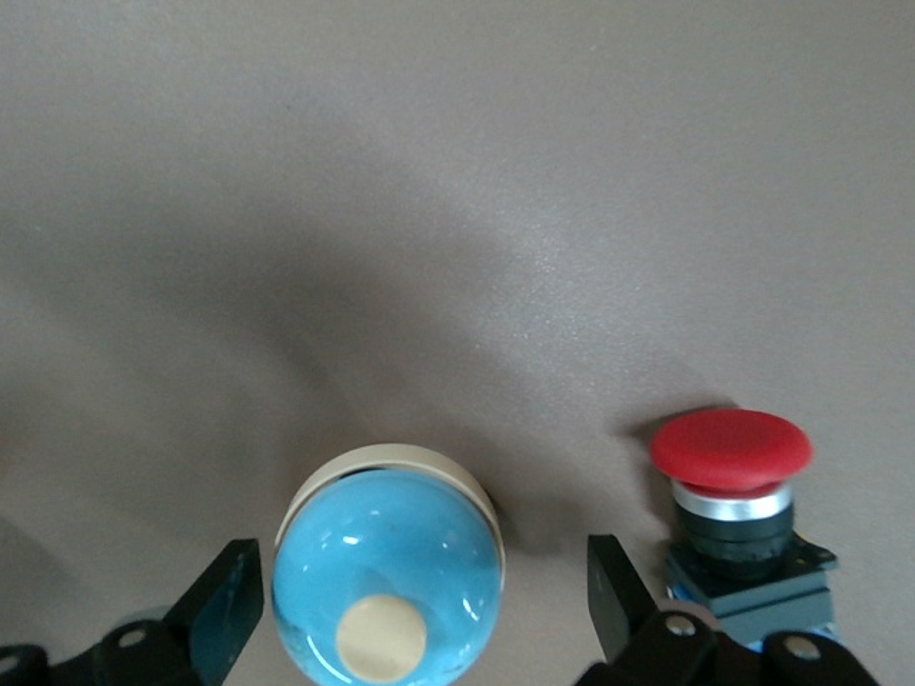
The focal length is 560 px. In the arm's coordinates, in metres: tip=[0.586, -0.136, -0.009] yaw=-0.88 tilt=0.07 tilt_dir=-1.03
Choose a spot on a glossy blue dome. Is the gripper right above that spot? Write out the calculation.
Glossy blue dome: at (386, 532)
Where the gripper would land: (424, 546)
Gap right in the picture: about -0.009 m
Gap up in the picture: about 0.020 m
Picture right, in the arm's axes = (cos(yaw), sin(yaw)) = (cos(-0.88), sin(-0.88)) = (0.637, -0.771)
Picture up, in the arm's axes = (-sin(yaw), cos(yaw)) = (0.771, 0.637)
Move = gap right * picture right + gap up * picture up = -0.009 * (0.637, -0.771) + 0.020 * (0.771, 0.637) = (0.010, 0.020) m
New position = tip + move = (0.586, -0.136) + (0.010, 0.020) = (0.596, -0.116) m
Length of the move = sqrt(0.010^2 + 0.020^2) = 0.022 m
Lined up (within 0.02 m)? 0.022 >= 0.02, so no
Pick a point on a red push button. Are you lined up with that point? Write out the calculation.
Red push button: at (738, 450)
Where the gripper would land: (424, 546)
Gap right in the picture: about 0.077 m
Gap up in the picture: about 0.036 m
Picture right, in the arm's axes = (cos(yaw), sin(yaw)) = (cos(-0.88), sin(-0.88)) = (0.637, -0.771)
Picture up, in the arm's axes = (-sin(yaw), cos(yaw)) = (0.771, 0.637)
Move = gap right * picture right + gap up * picture up = 0.077 * (0.637, -0.771) + 0.036 * (0.771, 0.637) = (0.077, -0.036) m
New position = tip + move = (0.586, -0.136) + (0.077, -0.036) = (0.663, -0.172) m
Length of the move = sqrt(0.077^2 + (-0.036)^2) = 0.085 m
Lined up (within 0.02 m)? 0.085 >= 0.02, so no
